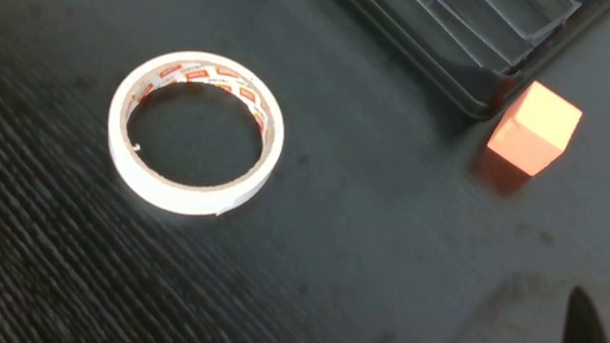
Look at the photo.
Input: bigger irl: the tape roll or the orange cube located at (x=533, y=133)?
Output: tape roll
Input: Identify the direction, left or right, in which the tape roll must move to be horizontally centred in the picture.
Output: right
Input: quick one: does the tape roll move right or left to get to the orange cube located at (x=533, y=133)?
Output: right
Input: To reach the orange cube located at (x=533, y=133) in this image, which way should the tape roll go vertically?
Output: down
